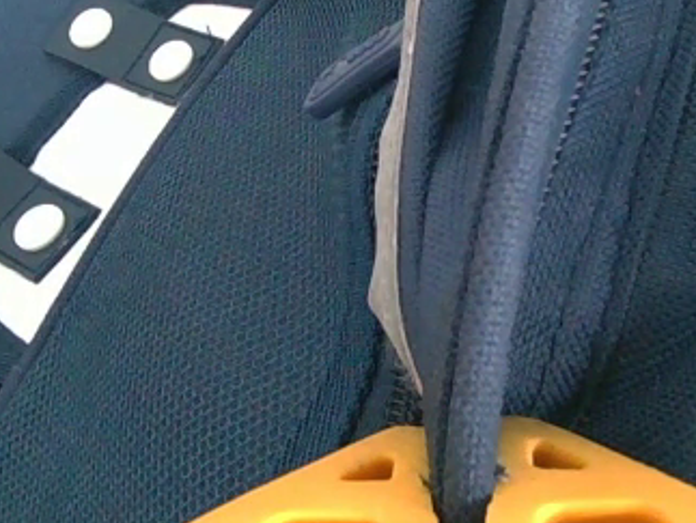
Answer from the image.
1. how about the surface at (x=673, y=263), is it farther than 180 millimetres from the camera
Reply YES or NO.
NO
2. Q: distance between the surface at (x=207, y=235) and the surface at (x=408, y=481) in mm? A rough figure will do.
72
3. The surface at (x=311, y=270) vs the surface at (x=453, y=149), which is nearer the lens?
surface at (x=453, y=149)
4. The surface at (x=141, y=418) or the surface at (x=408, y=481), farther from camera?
surface at (x=141, y=418)
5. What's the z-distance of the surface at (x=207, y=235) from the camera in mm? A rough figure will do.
140
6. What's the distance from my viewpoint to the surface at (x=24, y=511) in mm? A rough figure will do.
141
